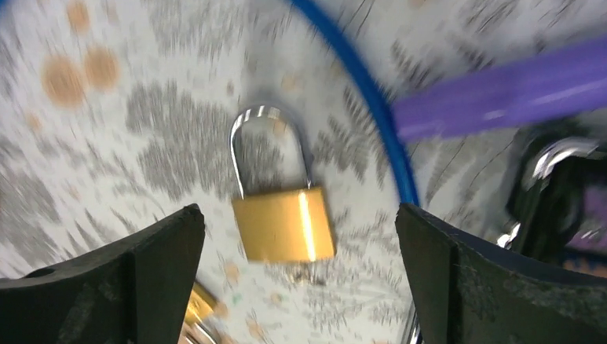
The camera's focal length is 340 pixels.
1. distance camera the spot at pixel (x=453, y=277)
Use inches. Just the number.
3.7
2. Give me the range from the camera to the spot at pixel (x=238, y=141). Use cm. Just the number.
23.8
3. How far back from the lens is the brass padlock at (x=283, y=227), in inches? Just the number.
9.0
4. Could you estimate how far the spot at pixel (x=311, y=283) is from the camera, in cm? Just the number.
25.9
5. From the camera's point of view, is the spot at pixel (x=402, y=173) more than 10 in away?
no
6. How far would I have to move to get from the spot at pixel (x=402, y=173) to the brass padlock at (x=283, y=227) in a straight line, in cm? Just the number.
8.5
